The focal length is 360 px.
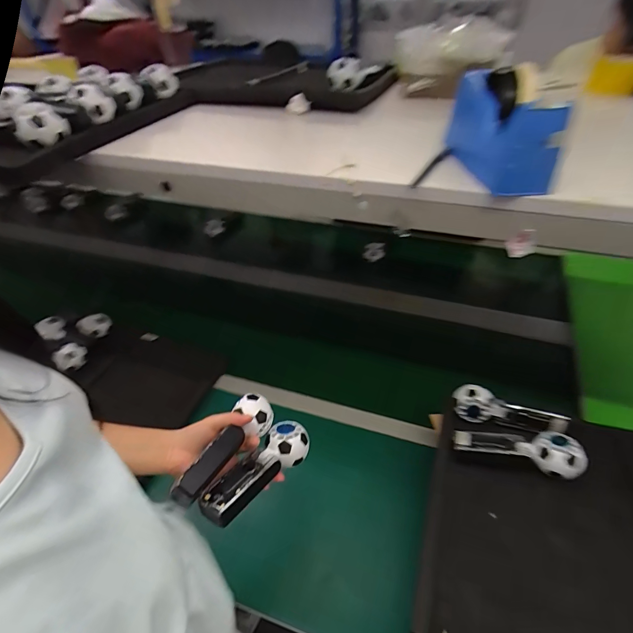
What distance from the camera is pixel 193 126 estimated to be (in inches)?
27.38

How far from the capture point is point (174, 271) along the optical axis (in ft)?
4.30

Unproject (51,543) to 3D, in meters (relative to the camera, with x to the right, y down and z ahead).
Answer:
(-0.119, 0.102, 0.161)

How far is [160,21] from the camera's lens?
1.09 meters

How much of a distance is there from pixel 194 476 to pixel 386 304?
80.9 centimetres

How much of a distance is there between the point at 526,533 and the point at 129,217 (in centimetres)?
176.4

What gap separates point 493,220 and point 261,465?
17.32 inches

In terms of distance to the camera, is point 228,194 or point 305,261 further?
point 305,261

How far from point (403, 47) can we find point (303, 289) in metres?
0.70

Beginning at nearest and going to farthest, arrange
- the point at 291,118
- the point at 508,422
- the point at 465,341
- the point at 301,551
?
the point at 301,551, the point at 508,422, the point at 291,118, the point at 465,341

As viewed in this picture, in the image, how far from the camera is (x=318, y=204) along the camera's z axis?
0.53 meters

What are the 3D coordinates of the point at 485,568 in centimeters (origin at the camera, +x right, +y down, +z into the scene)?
(21.4, 32.0, 46.1)

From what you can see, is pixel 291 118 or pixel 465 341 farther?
pixel 465 341

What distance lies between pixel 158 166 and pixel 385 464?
2.168 feet

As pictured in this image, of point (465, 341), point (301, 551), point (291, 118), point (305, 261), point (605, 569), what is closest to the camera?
point (605, 569)

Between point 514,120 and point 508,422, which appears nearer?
point 514,120

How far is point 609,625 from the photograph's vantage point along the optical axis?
399 millimetres

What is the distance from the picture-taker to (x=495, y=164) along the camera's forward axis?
0.47 meters

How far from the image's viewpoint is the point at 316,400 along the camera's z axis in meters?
0.85

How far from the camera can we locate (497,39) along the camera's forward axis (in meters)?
0.78

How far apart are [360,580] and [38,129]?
83.7 cm

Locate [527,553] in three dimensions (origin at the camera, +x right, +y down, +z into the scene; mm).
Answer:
(276, 311, 476)

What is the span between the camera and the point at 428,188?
0.47 meters
